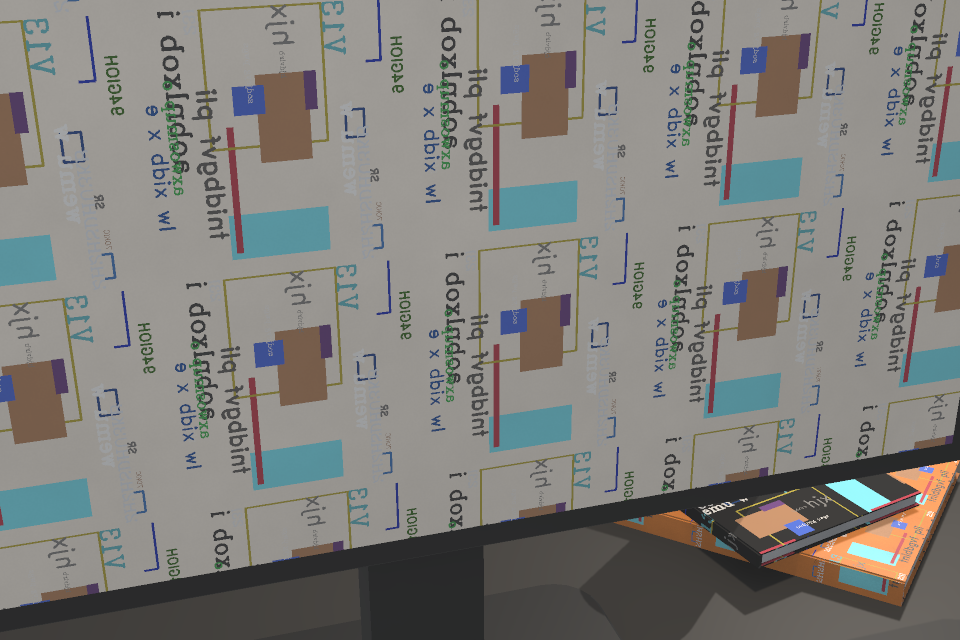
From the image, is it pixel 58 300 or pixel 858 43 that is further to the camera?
pixel 858 43

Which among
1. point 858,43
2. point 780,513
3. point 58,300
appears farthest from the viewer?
point 780,513

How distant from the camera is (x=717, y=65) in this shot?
1.734ft

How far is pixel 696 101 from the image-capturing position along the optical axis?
1.746ft

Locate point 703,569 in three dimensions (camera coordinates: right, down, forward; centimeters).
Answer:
(13.0, 14.5, 74.9)

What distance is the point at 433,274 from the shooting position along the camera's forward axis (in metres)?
0.528

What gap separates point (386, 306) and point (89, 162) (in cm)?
13.0

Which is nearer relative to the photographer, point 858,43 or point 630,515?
point 858,43

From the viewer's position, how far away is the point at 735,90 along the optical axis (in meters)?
0.536

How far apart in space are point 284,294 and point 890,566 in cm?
40.1

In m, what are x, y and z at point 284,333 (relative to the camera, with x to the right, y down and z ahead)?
(-0.079, 0.005, 0.518)

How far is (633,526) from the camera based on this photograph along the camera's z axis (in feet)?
2.585

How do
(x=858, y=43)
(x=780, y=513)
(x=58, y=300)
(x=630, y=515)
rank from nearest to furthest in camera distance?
1. (x=58, y=300)
2. (x=858, y=43)
3. (x=630, y=515)
4. (x=780, y=513)

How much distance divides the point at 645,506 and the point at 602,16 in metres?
0.233

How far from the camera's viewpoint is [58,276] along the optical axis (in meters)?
0.482

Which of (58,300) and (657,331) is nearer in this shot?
(58,300)

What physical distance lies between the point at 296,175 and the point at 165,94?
5.7 centimetres

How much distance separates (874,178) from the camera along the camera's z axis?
0.573 meters

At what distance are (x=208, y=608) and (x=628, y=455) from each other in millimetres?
271

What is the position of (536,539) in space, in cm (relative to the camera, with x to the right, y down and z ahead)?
(3.4, 13.2, 77.8)

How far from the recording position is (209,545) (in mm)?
546

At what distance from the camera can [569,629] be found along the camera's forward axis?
683 millimetres

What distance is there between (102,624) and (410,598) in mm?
207
